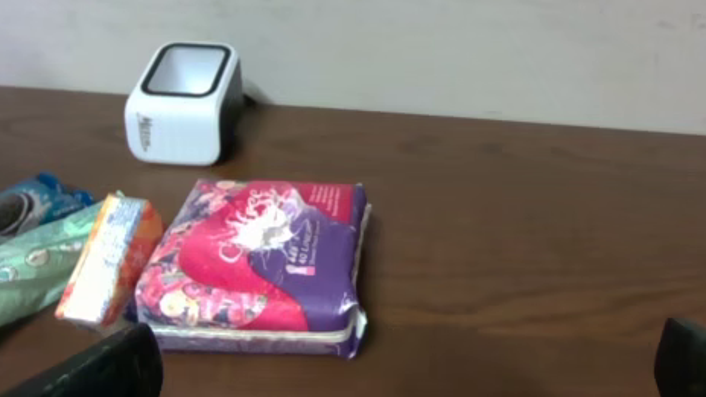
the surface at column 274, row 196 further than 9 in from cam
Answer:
Yes.
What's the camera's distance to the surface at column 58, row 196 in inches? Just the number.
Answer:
15.6
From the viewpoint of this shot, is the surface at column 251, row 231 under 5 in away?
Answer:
No.
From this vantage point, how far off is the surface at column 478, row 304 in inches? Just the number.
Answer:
12.9
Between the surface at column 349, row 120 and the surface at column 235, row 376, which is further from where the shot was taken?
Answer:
surface at column 349, row 120
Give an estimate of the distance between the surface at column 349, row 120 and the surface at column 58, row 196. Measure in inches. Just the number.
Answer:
11.9
